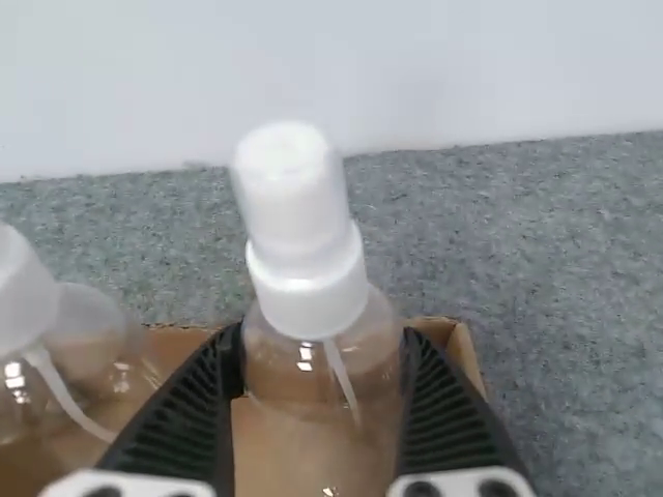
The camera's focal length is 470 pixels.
### Let me know the depth of the spot at pixel (157,69). In inches, please. Roughly is fine.
10in

### Camera distance of the spot at pixel (431,193)? In inches, please. Roughly is fine.
11in

### The spot at pixel (53,168) or the spot at pixel (162,451): which one is nearer the camera?
The spot at pixel (162,451)

### Measured from the camera, is the spot at pixel (218,432) farther than the spot at pixel (458,15)? Reply YES or NO.
NO

### Kindly provide the distance between the spot at pixel (157,69) and the spot at pixel (162,451). In inches, please. Roughly is fine.
9in

### For this image, is the spot at pixel (394,117) less than 20in away from the camera? Reply YES or NO.
YES

